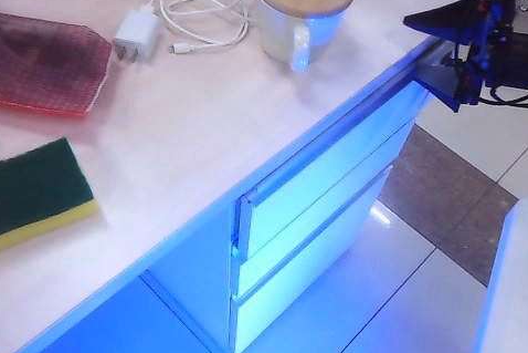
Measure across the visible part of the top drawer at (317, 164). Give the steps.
Actual size ≈ 29.5 cm
Endpoints: (237, 234), (413, 83)
Apparent size = √((413 − 237)² + (234 − 83)²) = 232 px
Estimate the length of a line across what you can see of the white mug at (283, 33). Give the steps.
Actual size ≈ 7.6 cm
Endpoints: (258, 28), (329, 42)
Apparent size = √((329 − 258)² + (42 − 28)²) = 72 px
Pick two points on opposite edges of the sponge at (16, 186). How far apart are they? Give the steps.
Actual size ≈ 6.9 cm
Endpoints: (7, 159), (32, 236)
Apparent size = √((32 − 7)² + (236 − 159)²) = 81 px
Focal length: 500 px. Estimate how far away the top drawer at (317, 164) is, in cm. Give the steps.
Depth = focal length × actual size / apparent size = 500 × 29.5 / 232 = 63.6 cm
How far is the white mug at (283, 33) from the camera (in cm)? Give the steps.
Depth = focal length × actual size / apparent size = 500 × 7.6 / 72 = 52.8 cm
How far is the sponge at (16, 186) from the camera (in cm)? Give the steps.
Depth = focal length × actual size / apparent size = 500 × 6.9 / 81 = 42.6 cm
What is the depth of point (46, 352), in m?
1.139
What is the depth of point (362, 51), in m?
0.583
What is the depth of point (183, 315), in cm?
120.7
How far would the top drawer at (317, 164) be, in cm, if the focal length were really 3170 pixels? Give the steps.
Depth = focal length × actual size / apparent size = 3170 × 29.5 / 232 = 403.1 cm
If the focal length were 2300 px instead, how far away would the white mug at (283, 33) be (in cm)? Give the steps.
Depth = focal length × actual size / apparent size = 2300 × 7.6 / 72 = 242.8 cm
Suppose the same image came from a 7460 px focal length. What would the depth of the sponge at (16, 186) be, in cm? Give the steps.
Depth = focal length × actual size / apparent size = 7460 × 6.9 / 81 = 635.5 cm
